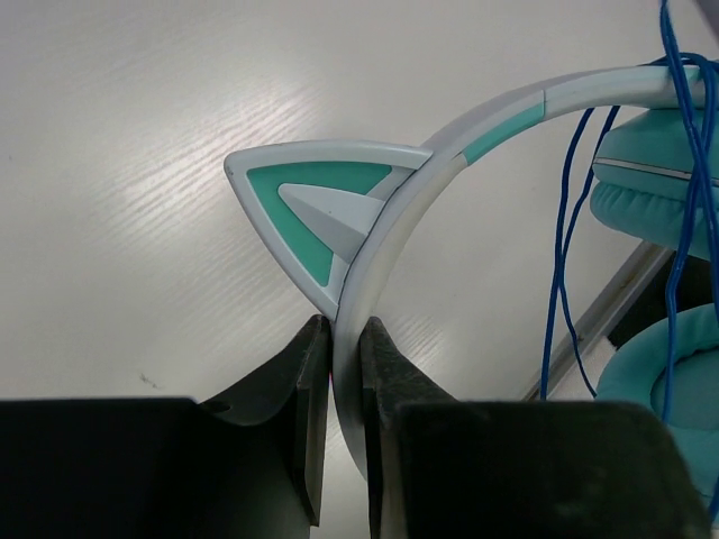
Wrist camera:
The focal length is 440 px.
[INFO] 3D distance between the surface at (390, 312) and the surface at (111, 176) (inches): 8
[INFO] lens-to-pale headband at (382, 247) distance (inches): 5
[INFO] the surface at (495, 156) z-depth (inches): 14
